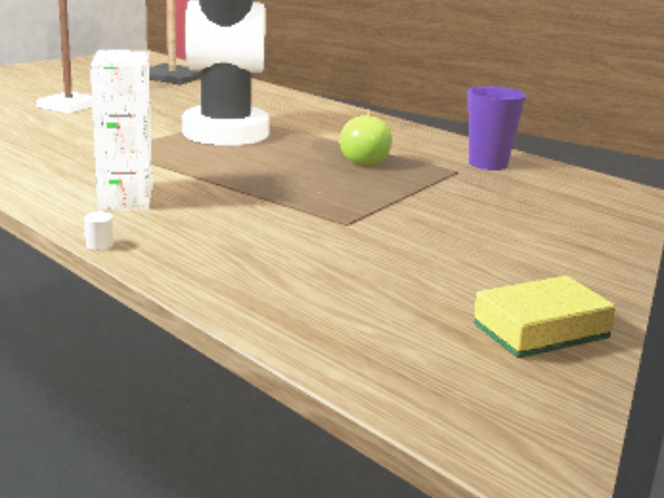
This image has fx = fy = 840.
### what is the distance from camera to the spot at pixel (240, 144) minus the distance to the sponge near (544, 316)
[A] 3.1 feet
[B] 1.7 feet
[B]

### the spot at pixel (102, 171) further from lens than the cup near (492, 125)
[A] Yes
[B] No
[B]

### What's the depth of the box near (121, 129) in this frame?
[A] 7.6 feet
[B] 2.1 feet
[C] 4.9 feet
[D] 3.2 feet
[D]

